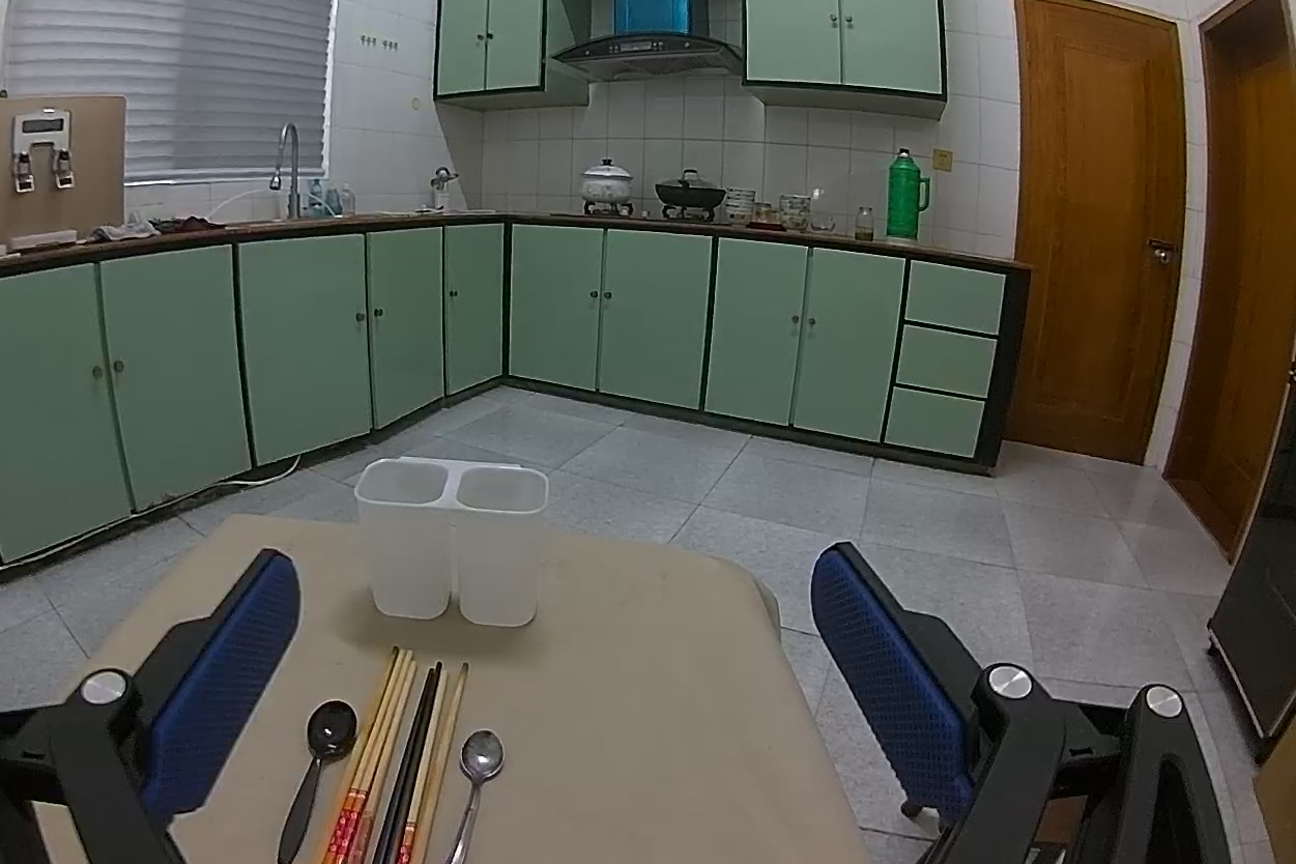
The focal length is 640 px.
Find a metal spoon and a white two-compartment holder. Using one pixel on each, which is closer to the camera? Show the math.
Metal spoon: at (483, 753), depth ≈ 36.1 cm
White two-compartment holder: at (442, 524), depth ≈ 47.1 cm
Compare the depths: 36.1 < 47.1
Closer: metal spoon
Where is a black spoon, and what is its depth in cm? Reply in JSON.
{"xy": [334, 725], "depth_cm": 36.5}
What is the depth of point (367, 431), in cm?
218.1
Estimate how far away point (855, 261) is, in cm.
205.7
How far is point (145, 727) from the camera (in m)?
0.063
